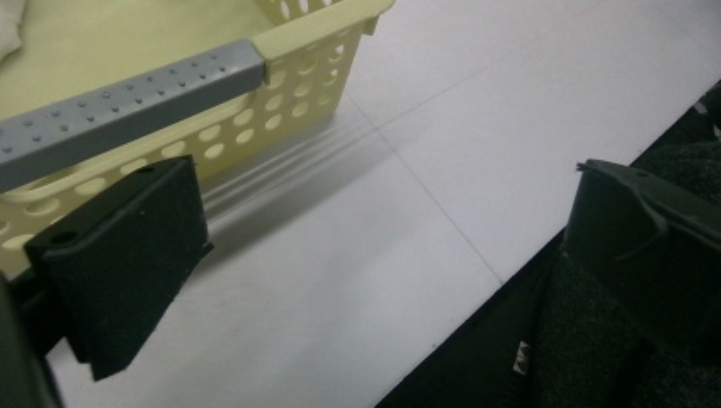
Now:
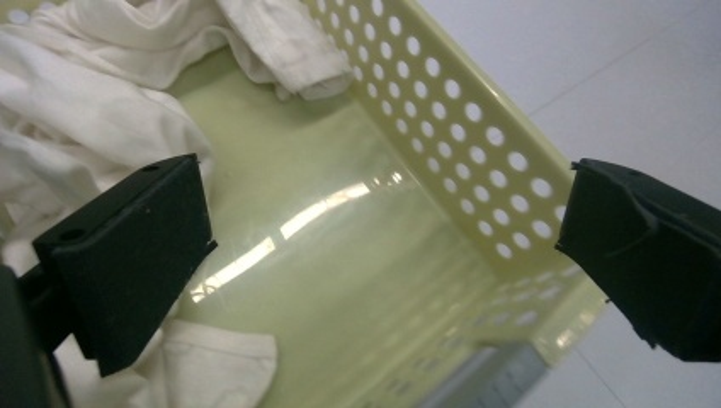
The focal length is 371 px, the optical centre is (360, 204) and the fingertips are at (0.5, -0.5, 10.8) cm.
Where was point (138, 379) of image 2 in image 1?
out of view
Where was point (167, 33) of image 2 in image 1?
out of view
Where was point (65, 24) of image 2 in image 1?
out of view
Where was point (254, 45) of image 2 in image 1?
out of view
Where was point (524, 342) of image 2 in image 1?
[243, 40]
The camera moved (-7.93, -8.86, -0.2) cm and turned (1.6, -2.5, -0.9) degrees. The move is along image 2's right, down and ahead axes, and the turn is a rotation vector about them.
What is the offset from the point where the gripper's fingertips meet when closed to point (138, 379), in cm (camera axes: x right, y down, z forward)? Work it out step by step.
Same point in image 1: out of view, so can't triangulate
Estimated depth ≈ 15.0 cm
Right of the camera ≈ -9.1 cm
Down from the camera ≈ 7.2 cm
From the fingertips = (right, down, depth) − fingertips = (-9.1, 7.2, 15.0) − (0.5, -0.5, 10.8) = (-9.6, 7.7, 4.2) cm
If I closed now, would that point be between the fingertips? no
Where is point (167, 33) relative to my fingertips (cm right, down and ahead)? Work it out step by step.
Same point in image 1: out of view, so can't triangulate
Estimated depth ≈ 19.8 cm
Right of the camera ≈ -10.4 cm
Down from the camera ≈ -9.3 cm
From the fingertips = (right, down, depth) − fingertips = (-10.4, -9.3, 19.8) − (0.5, -0.5, 10.8) = (-10.9, -8.8, 9.0) cm
If I closed now, would that point be between the fingertips? no
